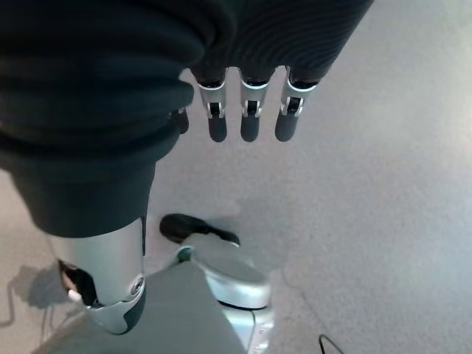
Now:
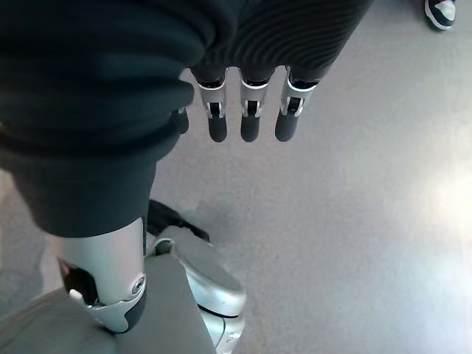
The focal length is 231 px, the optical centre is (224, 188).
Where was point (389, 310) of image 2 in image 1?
[451, 259]
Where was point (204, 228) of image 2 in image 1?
[231, 229]
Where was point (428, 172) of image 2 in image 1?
[452, 100]
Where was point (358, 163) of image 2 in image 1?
[369, 116]
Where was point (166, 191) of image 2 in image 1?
[185, 204]
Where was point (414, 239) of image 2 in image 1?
[457, 175]
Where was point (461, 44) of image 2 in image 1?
out of view
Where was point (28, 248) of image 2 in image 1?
hidden
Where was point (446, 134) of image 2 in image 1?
[458, 53]
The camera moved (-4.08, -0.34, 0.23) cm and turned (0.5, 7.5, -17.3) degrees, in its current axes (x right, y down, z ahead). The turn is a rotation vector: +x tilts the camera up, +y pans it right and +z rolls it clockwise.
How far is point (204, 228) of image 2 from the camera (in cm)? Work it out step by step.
Same point in image 1: (231, 229)
Lens distortion: small
With the camera's turn undone = (231, 229) rotated by (-0.5, -7.5, 17.3) degrees = (188, 227)
Shift in x = 188 - 204 = -16 px
Pixels from centre = 188 - 224 = -36 px
Depth = (focal length * move right - pixels from centre * move ahead) / shift = (231 * (-4.08) - (-36) * 0.23) / (-16) = (-942.48 - (-8.28)) / (-16) = -934.2 / (-16) = 58.4 cm
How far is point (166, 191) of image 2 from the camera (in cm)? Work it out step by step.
Same point in image 1: (185, 204)
Lens distortion: small
With the camera's turn undone = (185, 204) rotated by (-0.5, -7.5, 17.3) degrees = (150, 189)
Shift in x = 150 - 166 = -16 px
Pixels from centre = 150 - 224 = -74 px
Depth = (focal length * move right - pixels from centre * move ahead) / shift = (231 * (-4.08) - (-74) * 0.23) / (-16) = (-942.48 - (-17.02)) / (-16) = -925.46 / (-16) = 57.8 cm
